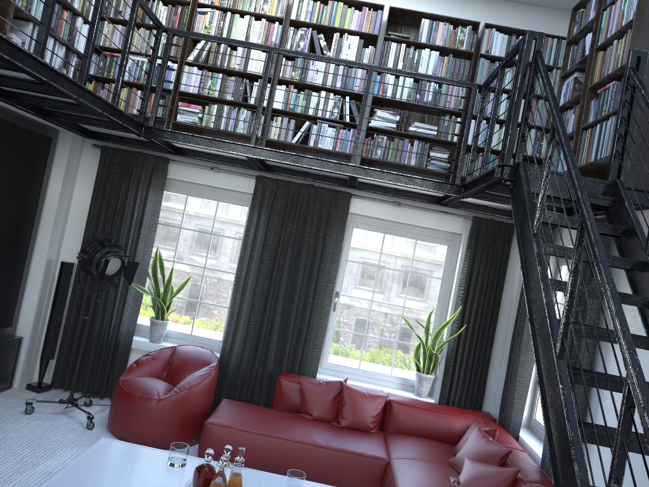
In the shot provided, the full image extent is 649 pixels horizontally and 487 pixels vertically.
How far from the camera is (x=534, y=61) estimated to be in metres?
3.38

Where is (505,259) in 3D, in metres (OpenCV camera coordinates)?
(1.70, 0.36, 5.28)

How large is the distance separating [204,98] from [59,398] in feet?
10.1

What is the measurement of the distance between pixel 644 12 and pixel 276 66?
3056mm

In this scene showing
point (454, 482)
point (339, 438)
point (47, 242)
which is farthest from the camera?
point (47, 242)

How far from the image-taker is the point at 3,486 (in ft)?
11.4

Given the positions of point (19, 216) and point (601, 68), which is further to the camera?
point (19, 216)

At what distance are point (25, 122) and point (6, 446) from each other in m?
2.55

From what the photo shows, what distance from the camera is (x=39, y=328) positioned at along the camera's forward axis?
539 cm

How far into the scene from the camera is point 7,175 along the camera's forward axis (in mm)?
4637

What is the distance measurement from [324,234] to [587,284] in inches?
94.5

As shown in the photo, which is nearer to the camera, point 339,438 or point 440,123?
point 339,438

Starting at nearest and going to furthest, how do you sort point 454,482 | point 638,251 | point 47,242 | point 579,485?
point 579,485 < point 638,251 < point 454,482 < point 47,242

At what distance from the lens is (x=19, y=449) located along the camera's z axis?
400 cm

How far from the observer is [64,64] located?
14.7 feet

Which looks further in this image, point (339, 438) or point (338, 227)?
point (338, 227)

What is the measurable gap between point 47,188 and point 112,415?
220cm

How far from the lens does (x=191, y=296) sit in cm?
560

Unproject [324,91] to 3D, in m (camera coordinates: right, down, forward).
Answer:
(0.00, -1.21, 5.24)

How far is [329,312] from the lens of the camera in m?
5.37

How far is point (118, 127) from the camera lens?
461 centimetres

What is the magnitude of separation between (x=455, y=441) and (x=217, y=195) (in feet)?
10.4

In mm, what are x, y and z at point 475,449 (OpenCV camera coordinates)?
(1104, 1674, 4120)
